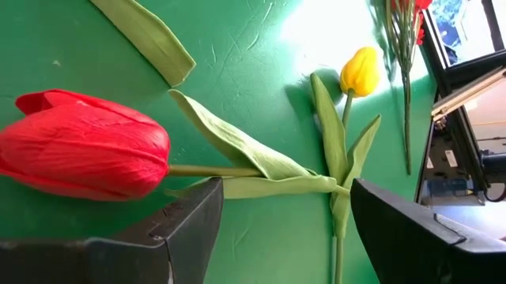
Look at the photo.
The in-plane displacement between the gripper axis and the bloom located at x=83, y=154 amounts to 6.1 centimeters to the left and 2.7 centimeters up.
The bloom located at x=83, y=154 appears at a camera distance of 7.5 centimeters.
